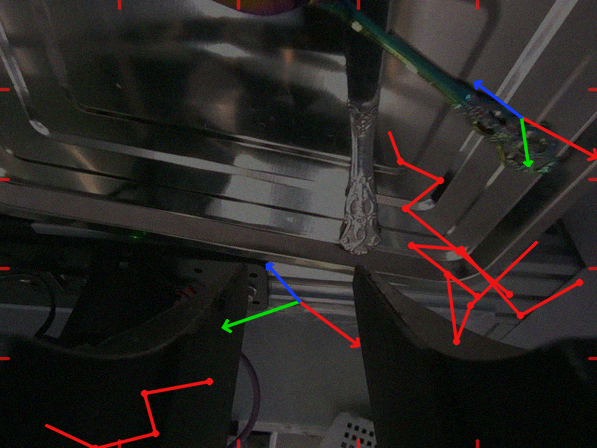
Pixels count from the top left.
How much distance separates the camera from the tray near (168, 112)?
About 179 mm

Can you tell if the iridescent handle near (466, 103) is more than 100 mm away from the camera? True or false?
True

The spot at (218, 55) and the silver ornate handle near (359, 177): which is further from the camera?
The silver ornate handle near (359, 177)

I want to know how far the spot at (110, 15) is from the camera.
About 145 mm

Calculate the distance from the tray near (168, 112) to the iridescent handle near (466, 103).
About 140 mm

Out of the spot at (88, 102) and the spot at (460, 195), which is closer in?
The spot at (88, 102)

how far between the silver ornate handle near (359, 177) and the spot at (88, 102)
About 141 mm

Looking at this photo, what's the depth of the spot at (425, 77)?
About 152 mm

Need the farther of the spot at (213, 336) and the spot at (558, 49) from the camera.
The spot at (558, 49)

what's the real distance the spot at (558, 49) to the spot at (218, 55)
About 138 mm

